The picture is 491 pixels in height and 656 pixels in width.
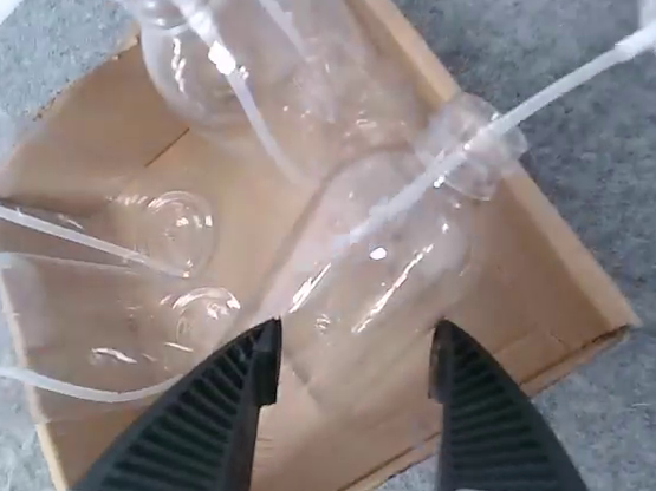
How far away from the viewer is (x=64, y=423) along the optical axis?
0.18 meters

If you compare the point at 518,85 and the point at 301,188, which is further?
the point at 301,188

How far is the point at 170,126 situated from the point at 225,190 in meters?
0.04

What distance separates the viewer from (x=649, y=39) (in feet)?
0.51

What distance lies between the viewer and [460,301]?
177mm

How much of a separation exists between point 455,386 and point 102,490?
0.07 m

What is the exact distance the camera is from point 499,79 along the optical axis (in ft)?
0.57

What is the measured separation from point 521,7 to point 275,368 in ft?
0.46

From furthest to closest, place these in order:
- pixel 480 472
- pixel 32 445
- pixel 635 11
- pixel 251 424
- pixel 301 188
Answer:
pixel 32 445
pixel 301 188
pixel 635 11
pixel 251 424
pixel 480 472

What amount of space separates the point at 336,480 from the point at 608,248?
0.12 m

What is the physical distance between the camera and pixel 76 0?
0.32 meters

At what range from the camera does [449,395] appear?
105 mm

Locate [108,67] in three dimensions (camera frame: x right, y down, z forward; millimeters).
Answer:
(-77, -63, 192)

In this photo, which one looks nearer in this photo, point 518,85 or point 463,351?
point 463,351

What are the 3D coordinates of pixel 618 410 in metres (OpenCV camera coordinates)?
(0.079, 0.045, 0.143)

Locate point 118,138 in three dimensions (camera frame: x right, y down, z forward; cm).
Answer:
(-8.6, -4.4, 22.3)

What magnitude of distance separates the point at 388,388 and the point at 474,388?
0.08 metres

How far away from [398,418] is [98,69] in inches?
6.31

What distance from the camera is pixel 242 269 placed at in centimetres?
21.9

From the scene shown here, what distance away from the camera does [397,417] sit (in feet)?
0.59

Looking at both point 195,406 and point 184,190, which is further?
point 184,190

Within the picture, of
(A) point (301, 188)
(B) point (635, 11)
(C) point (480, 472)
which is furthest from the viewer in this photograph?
(A) point (301, 188)

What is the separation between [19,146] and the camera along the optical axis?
7.69 inches
